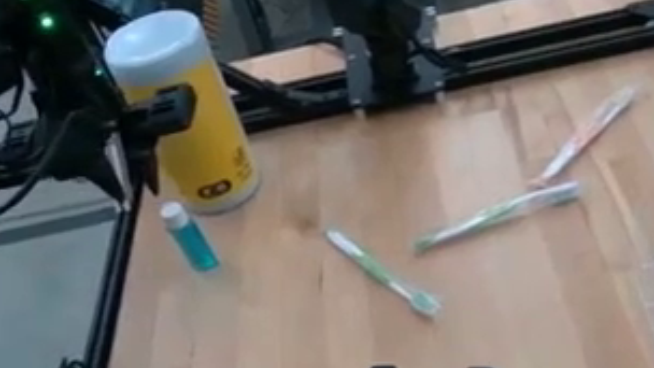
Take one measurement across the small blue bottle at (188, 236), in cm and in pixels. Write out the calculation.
Physical size: about 9.1 cm
Edges: (165, 202), (209, 268)
Size in pixels = sqrt((209 - 165)^2 + (268 - 202)^2) = 79 px
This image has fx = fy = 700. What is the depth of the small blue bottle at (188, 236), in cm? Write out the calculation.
Depth = focal length * physical size / size in pixels = 700 * 9.1 / 79 = 80.6 cm
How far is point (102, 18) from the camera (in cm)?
80.7
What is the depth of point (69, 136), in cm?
58.1
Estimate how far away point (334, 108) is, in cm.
93.0
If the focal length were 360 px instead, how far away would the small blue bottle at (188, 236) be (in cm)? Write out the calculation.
Depth = focal length * physical size / size in pixels = 360 * 9.1 / 79 = 41.5 cm
